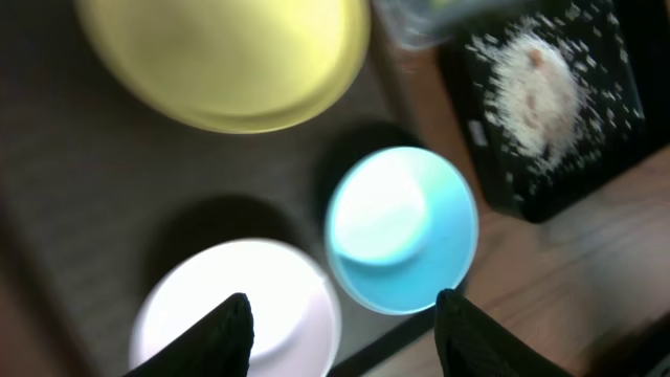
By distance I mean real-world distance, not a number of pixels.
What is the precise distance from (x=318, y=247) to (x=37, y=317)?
0.610ft

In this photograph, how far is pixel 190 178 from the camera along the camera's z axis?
0.782ft

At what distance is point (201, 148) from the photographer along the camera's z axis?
0.241 metres

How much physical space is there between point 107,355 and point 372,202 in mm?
212

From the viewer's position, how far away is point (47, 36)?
0.211 meters

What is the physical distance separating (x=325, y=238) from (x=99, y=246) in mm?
154

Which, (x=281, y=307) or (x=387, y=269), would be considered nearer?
(x=281, y=307)

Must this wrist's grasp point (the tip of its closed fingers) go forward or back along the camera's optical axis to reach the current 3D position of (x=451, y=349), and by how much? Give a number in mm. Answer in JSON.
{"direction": "back", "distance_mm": 22}

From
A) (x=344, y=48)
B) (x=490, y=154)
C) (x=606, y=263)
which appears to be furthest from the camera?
(x=606, y=263)

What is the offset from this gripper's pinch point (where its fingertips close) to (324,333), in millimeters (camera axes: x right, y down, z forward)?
(-9, 66, 139)

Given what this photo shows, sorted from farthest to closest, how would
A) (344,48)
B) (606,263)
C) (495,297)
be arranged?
(606,263), (495,297), (344,48)

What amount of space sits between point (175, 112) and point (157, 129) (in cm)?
2.0

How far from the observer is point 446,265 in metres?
0.271

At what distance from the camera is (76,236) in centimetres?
21.6

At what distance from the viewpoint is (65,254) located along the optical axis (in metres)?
0.214

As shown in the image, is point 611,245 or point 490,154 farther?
point 611,245

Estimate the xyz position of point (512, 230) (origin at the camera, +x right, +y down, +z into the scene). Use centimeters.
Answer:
(17.5, 4.2, 34.0)

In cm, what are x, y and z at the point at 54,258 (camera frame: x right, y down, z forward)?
(-17.9, 4.3, 21.2)

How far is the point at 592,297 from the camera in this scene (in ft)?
1.238

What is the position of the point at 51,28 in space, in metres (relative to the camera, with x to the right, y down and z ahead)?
(-0.180, -0.101, 0.211)

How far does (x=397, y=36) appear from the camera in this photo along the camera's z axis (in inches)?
11.42

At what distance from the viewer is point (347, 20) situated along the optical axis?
266 millimetres

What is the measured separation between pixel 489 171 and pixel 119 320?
0.311 metres

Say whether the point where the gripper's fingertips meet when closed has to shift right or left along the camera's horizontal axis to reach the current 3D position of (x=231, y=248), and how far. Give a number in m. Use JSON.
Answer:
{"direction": "left", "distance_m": 0.065}

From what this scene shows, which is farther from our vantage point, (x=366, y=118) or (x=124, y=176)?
(x=366, y=118)

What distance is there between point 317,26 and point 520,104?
0.209m

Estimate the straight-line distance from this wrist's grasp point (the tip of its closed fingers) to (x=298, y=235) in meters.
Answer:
0.172
